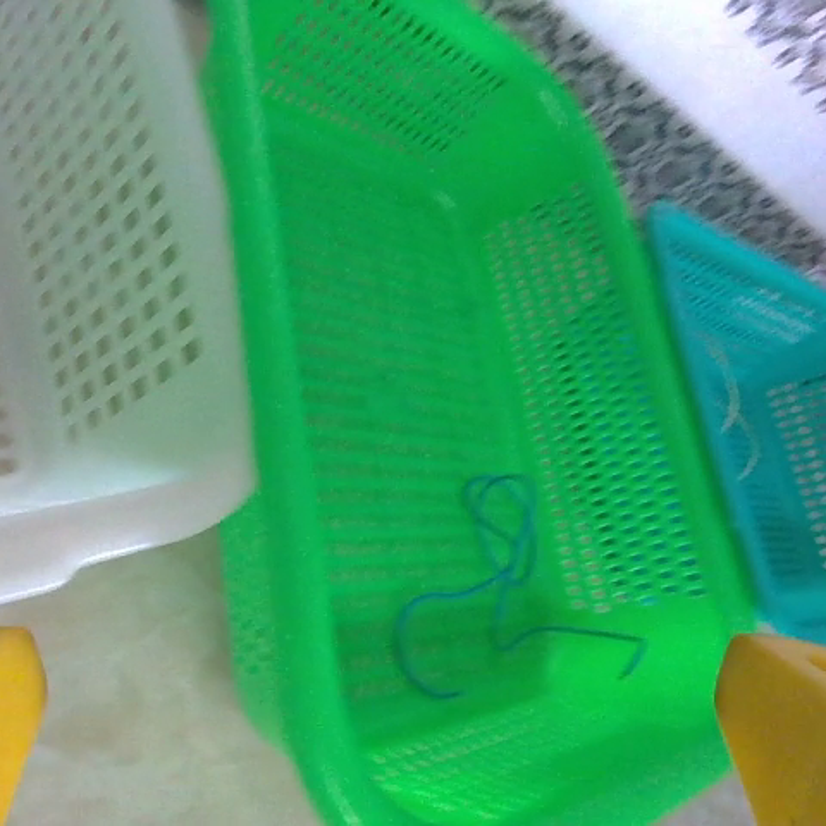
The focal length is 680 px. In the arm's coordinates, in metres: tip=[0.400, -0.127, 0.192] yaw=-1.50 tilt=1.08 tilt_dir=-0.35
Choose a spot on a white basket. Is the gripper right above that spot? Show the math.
White basket: at (43, 408)
Where the gripper would land: (49, 719)
Error right in the image ≈ -0.027 m
Error up in the image ≈ 0.105 m
Image right, in the arm's axes = (cos(yaw), sin(yaw)) = (cos(-1.50), sin(-1.50)) = (0.071, -0.997)
Image up, in the arm's axes = (-sin(yaw), cos(yaw)) = (0.997, 0.071)
Move = error right * image right + error up * image up = -0.027 * (0.071, -0.997) + 0.105 * (0.997, 0.071) = (0.103, 0.034) m
Target = tip + move = (0.400, -0.127) + (0.103, 0.034) = (0.503, -0.093) m
Distance to move = sqrt(0.103^2 + 0.034^2) = 0.108 m
Lined up (within 0.02 m)? 0.108 >= 0.02, so no
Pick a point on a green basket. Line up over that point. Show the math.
Green basket: at (456, 322)
Where the gripper would land: (49, 719)
Error right in the image ≈ 0.180 m
Error up in the image ≈ 0.228 m
Image right, in the arm's axes = (cos(yaw), sin(yaw)) = (cos(-1.50), sin(-1.50)) = (0.071, -0.997)
Image up, in the arm's axes = (-sin(yaw), cos(yaw)) = (0.997, 0.071)
Move = error right * image right + error up * image up = 0.180 * (0.071, -0.997) + 0.228 * (0.997, 0.071) = (0.240, -0.163) m
Target = tip + move = (0.400, -0.127) + (0.240, -0.163) = (0.640, -0.290) m
Distance to move = sqrt(0.240^2 + (-0.163)^2) = 0.290 m
Lined up before the move (within 0.02 m)? 0.290 >= 0.02, so no
